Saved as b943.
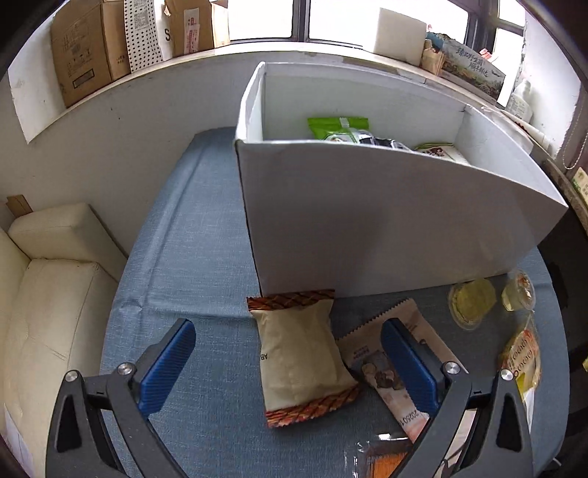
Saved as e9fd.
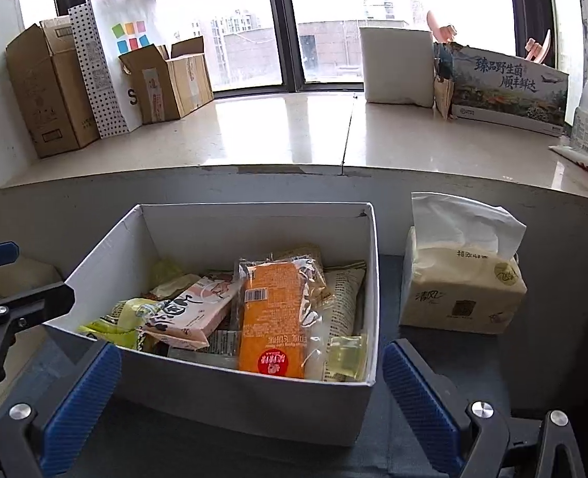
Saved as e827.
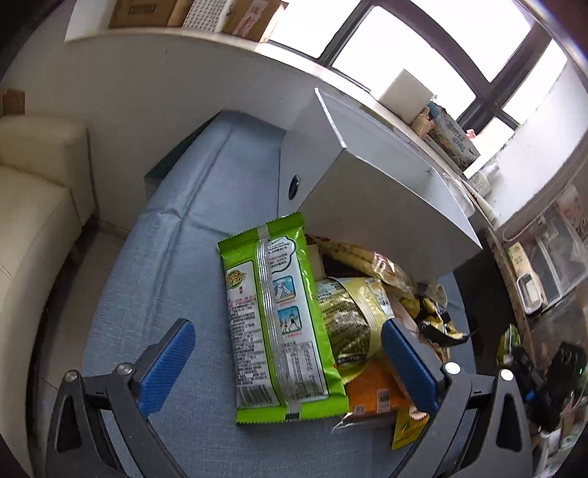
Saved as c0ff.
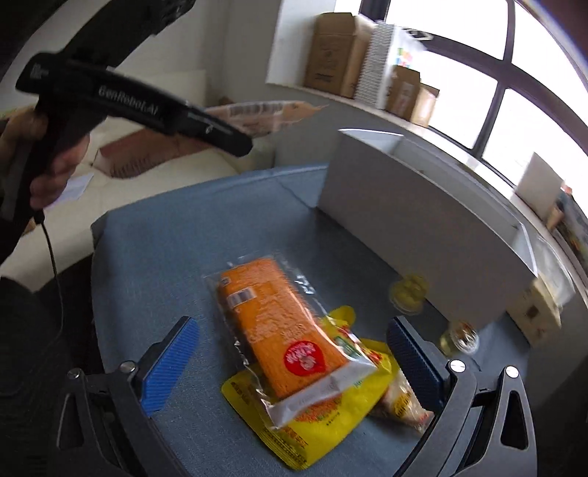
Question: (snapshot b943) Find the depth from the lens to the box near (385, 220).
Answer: It's roughly 9.1 cm from the lens.

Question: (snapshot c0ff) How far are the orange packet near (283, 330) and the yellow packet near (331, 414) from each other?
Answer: 7.3 cm

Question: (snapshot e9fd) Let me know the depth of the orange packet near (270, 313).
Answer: Roughly 28.1 cm from the viewpoint.

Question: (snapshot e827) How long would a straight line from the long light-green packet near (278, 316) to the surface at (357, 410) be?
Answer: Straight line: 11.3 cm.

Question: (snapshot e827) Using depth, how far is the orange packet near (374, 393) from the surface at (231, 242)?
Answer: About 18.5 cm apart.

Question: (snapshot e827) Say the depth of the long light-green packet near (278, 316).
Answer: It's about 14.4 cm away.

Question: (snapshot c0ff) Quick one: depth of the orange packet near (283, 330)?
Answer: 15.2 cm, roughly.

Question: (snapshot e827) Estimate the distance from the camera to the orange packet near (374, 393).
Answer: It's roughly 16.2 cm from the lens.

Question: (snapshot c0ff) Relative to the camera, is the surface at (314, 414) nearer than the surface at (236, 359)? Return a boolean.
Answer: true

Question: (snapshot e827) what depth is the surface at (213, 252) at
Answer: It's 19.4 cm away.

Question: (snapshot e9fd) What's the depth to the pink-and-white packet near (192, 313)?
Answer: Somewhere near 27.1 cm.

